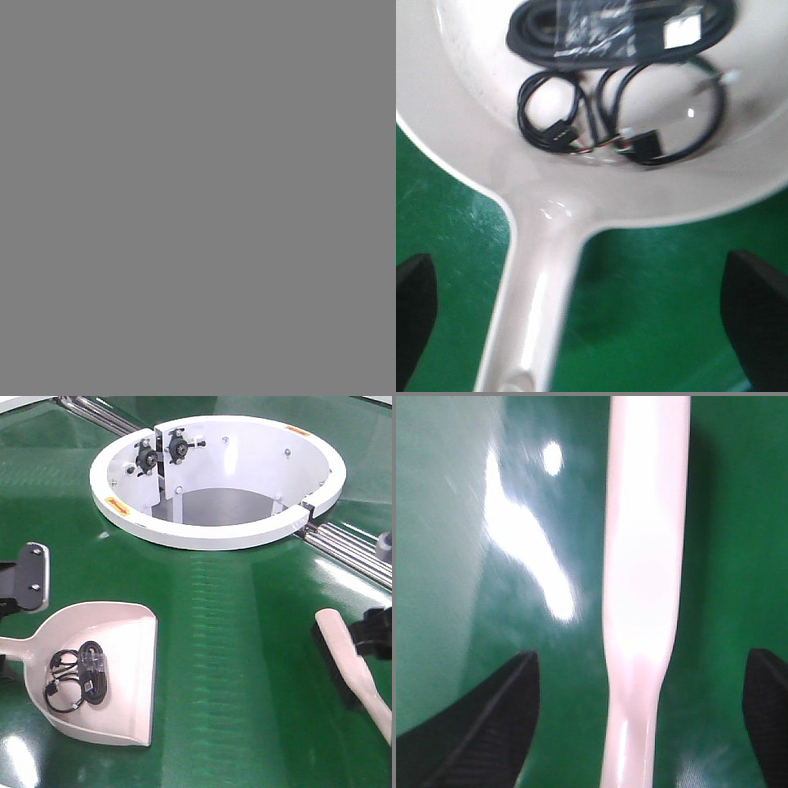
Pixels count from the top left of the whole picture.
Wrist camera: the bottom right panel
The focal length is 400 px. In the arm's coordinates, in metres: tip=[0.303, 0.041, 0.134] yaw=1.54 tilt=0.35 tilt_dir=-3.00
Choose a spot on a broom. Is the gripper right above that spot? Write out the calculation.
Broom: at (642, 584)
Where the gripper would land: (648, 637)
Error right in the picture ≈ -0.004 m
Error up in the picture ≈ 0.025 m
Picture right, in the arm's axes = (cos(yaw), sin(yaw)) = (cos(1.54), sin(1.54)) = (0.031, 1.000)
Picture up, in the arm's axes = (-sin(yaw), cos(yaw)) = (-1.000, 0.031)
Move = error right · picture right + error up · picture up = -0.004 · (0.031, 1.000) + 0.025 · (-1.000, 0.031) = (-0.025, -0.003) m
Target = tip + move = (0.303, 0.041) + (-0.025, -0.003) = (0.278, 0.038) m
Distance to move = √((-0.025)² + (-0.003)²) = 0.025 m
Lined up (within 0.02 m)? 0.025 ≥ 0.02, so no
